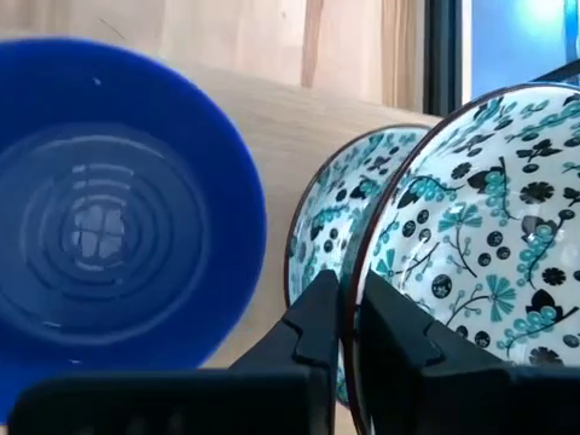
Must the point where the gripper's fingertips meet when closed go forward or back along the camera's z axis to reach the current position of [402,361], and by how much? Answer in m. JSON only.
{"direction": "back", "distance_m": 0.047}

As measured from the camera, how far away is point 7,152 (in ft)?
0.49

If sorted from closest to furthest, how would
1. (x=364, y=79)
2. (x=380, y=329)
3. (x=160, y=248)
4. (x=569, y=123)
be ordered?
(x=380, y=329), (x=569, y=123), (x=160, y=248), (x=364, y=79)

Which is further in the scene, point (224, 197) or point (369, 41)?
point (369, 41)

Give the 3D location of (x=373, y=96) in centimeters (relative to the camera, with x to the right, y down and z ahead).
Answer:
(5.4, -7.8, 24.8)

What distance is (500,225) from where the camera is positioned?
0.15m

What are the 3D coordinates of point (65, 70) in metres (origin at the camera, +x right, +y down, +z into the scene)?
(-0.075, -0.049, 0.134)

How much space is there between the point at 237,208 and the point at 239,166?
0.052ft

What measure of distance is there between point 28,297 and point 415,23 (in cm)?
27.6

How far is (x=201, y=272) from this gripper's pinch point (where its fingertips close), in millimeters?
71

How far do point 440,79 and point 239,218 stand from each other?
0.619ft

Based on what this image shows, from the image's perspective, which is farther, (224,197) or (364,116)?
(364,116)

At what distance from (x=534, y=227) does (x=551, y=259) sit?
0.046 feet

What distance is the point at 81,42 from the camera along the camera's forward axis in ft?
0.42

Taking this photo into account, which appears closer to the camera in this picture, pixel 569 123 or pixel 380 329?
pixel 380 329

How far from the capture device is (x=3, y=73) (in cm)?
12.6

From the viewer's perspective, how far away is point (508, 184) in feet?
0.48

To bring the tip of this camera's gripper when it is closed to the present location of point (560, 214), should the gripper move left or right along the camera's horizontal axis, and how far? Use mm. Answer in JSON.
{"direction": "right", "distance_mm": 90}

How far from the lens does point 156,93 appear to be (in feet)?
0.46

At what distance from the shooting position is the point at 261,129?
0.588 ft

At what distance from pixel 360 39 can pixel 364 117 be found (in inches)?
3.52

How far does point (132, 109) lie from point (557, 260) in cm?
17.6

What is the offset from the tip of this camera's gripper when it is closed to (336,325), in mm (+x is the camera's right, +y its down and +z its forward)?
(-8, 1, -36)

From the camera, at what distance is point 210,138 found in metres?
0.14

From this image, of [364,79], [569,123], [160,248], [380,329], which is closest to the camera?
[380,329]

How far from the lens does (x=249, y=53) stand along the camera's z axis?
0.751 feet

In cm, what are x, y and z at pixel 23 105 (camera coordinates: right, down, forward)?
(-9.2, -3.9, 14.0)
